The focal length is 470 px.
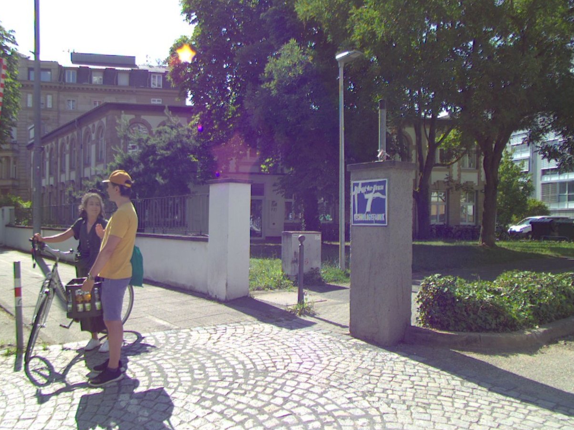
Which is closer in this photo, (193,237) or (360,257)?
(360,257)

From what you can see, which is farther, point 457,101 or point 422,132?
point 422,132

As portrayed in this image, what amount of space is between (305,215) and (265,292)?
47.6 ft

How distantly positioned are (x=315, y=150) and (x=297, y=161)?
2538 millimetres

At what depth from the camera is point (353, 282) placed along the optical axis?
222 inches

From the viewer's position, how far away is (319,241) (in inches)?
384

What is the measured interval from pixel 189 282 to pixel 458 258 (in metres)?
8.31

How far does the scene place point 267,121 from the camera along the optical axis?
57.2 ft

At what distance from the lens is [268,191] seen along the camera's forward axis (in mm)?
27253

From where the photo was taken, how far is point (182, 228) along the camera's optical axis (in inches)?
352

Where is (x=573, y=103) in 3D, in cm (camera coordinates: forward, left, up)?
(1043, -581, 219)

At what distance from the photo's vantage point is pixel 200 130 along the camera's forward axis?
2175 centimetres

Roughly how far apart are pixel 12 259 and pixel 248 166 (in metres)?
16.4

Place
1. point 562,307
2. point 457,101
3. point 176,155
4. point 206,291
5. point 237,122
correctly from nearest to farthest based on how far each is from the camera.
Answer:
point 562,307 < point 206,291 < point 457,101 < point 237,122 < point 176,155

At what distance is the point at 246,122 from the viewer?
19436 mm

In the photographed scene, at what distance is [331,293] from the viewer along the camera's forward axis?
8.11 m

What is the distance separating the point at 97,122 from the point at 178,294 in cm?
2394

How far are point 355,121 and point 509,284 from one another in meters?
8.91

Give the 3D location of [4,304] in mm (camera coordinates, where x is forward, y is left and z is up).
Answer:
(7117, 4547, -1384)

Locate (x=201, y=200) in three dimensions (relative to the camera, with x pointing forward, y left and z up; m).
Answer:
(8.46, 1.56, 0.26)

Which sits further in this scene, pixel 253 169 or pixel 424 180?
pixel 253 169

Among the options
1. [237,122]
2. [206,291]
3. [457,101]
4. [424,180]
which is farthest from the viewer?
[424,180]

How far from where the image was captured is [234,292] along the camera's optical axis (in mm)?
7585
